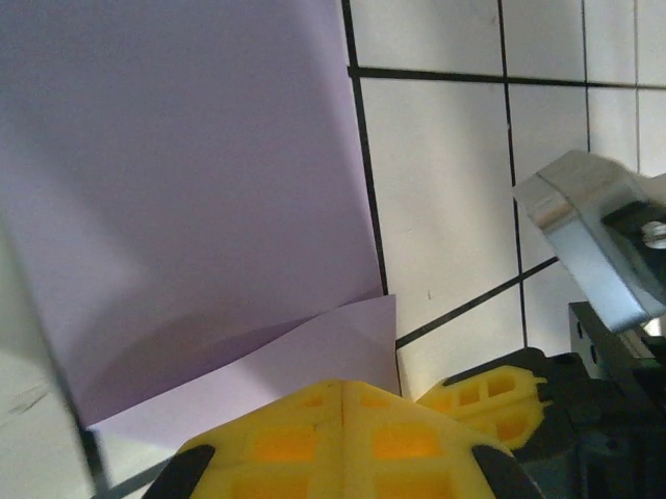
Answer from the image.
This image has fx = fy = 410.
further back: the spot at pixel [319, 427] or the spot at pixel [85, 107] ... the spot at pixel [85, 107]
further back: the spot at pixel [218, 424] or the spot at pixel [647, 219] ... the spot at pixel [218, 424]
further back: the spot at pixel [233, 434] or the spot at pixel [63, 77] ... the spot at pixel [63, 77]
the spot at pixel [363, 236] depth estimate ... 5.7 inches
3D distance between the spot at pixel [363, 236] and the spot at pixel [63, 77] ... 3.7 inches
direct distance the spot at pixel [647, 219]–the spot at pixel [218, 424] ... 4.6 inches
